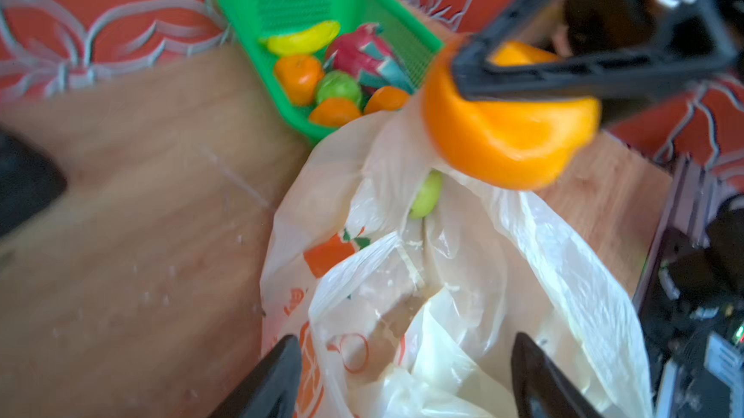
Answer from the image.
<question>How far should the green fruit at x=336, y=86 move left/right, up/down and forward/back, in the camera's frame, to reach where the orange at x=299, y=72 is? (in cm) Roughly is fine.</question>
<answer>6 to the left; 3 up; 2 forward</answer>
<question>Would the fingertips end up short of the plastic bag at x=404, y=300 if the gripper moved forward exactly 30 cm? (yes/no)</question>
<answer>No</answer>
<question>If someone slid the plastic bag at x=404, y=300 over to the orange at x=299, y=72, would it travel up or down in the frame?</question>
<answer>up</answer>
